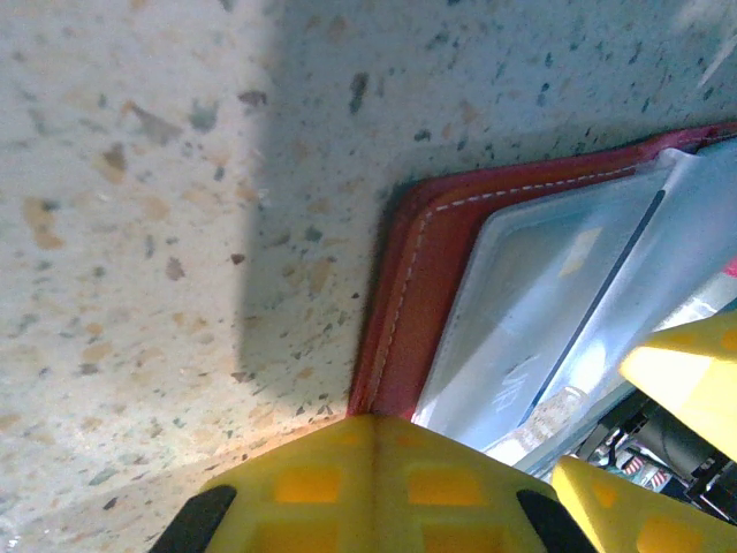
1. Camera-wise, the point at [494, 131] or the point at [593, 295], which is closer?
The point at [494, 131] is closer to the camera.
2. Check if the point at [504, 234] is closer to camera than the point at [655, 239]. (Y/N)
Y
3. Tell me how far it is between the point at [494, 131] and the point at [230, 482].
~6.5 cm
4. For this photo, is the point at [230, 482] or the point at [498, 416] closer to the camera?
Pretty sure it's the point at [230, 482].
5. i need the depth for the point at [298, 436]
About 8.4 cm from the camera.
6. The point at [655, 239] from the point at [498, 416], distance?
Roughly 6.8 cm.
7. Between the point at [593, 295] and the point at [298, 436], how far is it?
8.7 cm or so.
